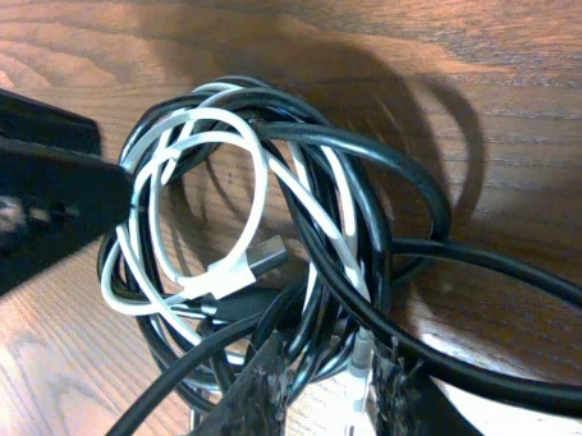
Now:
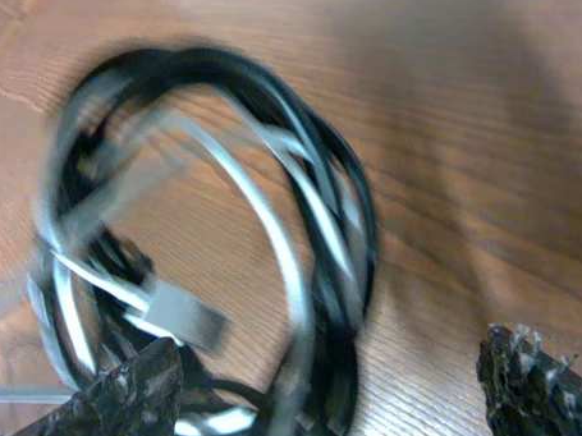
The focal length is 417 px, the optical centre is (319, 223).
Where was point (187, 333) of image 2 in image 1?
moved
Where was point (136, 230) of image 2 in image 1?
hidden
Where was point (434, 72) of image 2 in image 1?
out of view
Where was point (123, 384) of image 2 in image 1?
on the gripper
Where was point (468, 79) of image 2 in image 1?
out of view
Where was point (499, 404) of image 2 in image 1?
on the gripper
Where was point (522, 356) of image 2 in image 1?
on the gripper
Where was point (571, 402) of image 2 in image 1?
on the gripper
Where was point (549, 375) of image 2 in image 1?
on the gripper
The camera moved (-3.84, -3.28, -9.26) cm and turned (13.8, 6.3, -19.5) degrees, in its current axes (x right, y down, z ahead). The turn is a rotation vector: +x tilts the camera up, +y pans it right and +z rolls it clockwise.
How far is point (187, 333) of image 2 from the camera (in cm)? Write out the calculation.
Match in image 1: it moved, so can't triangulate
Depth ~ 12.4 cm
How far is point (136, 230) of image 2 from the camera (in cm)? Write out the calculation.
Match in image 1: hidden, so can't triangulate
Depth ~ 34.6 cm
